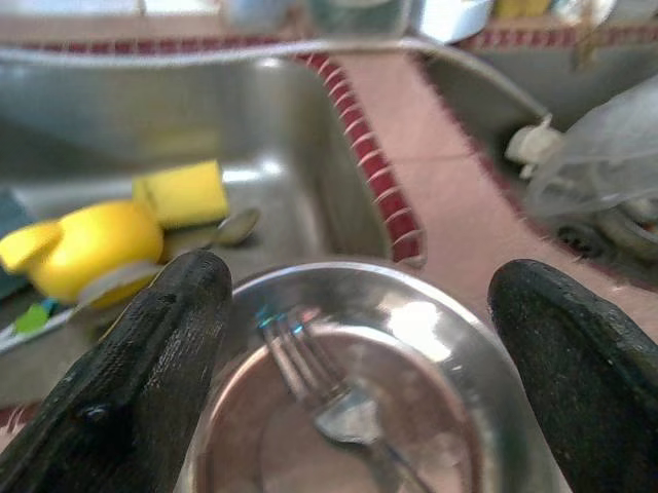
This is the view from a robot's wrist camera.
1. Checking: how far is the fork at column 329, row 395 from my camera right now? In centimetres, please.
It's 17.4 centimetres away.
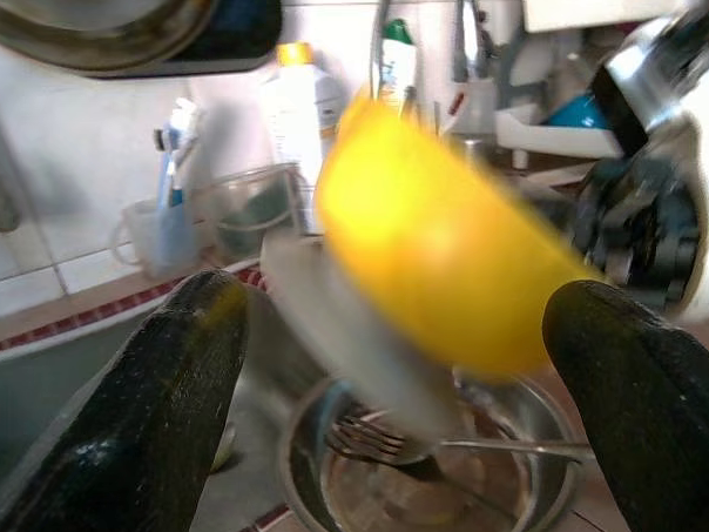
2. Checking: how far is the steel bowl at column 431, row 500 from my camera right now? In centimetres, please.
It's 24.2 centimetres away.
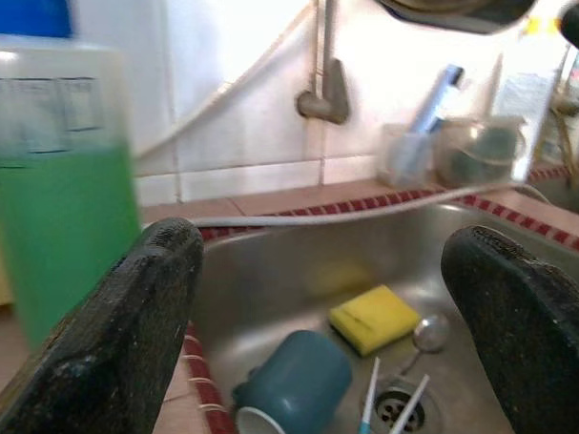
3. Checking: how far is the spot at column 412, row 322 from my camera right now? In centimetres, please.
It's 47.5 centimetres away.
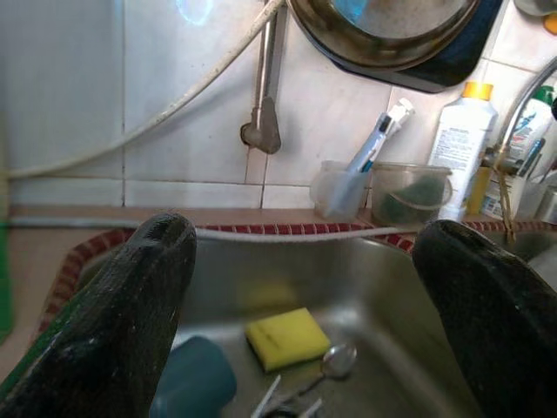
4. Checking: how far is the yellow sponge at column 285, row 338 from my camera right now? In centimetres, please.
It's 45.0 centimetres away.
